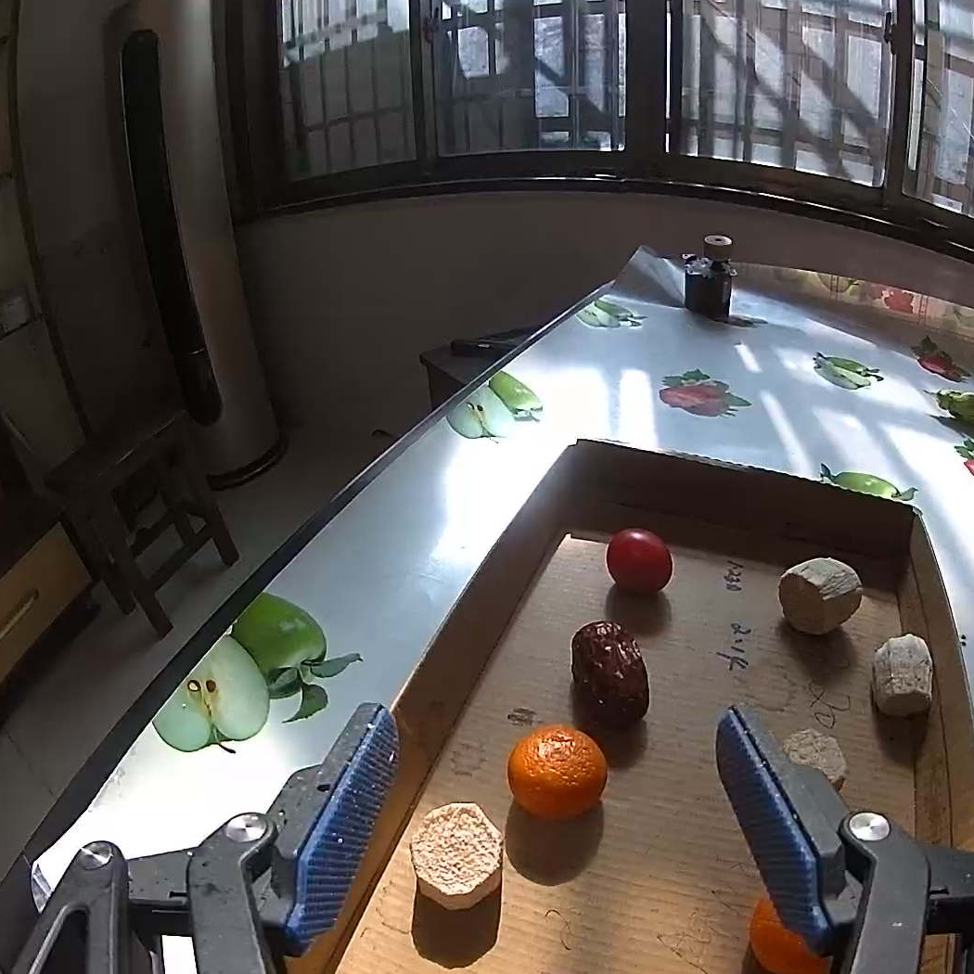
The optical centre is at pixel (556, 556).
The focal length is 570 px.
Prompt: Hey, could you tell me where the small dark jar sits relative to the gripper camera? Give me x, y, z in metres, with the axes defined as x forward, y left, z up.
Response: (0.598, -0.177, 0.330)

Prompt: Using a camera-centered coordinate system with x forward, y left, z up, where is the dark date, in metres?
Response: (0.212, -0.019, -0.043)

